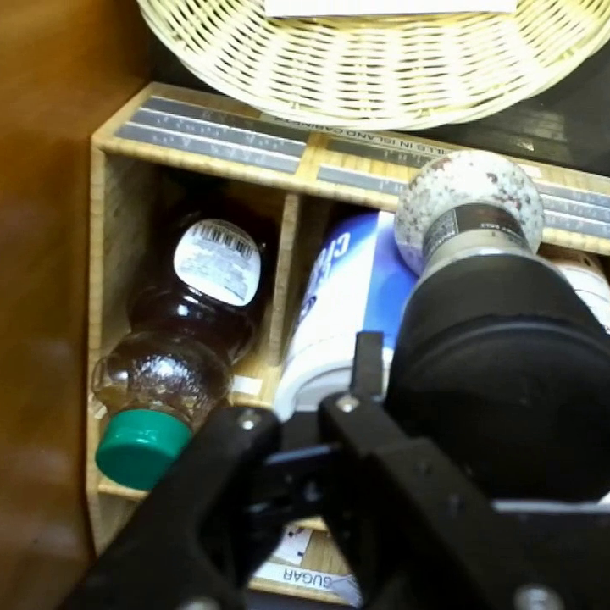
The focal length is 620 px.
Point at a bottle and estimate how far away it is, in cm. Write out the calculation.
Location: (201, 289)
Edges: (128, 321), (232, 366)
Apparent size = sqrt((232 - 128)**2 + (366 - 321)**2) = 113 px
Real size ~ 6.1 cm
Distance = focal length * real size / apparent size = 620 * 6.1 / 113 = 33.5 cm
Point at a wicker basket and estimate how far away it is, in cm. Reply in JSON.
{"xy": [419, 70], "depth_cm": 31.3}
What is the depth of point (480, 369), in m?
0.13
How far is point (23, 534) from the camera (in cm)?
30.7
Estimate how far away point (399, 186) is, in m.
0.31
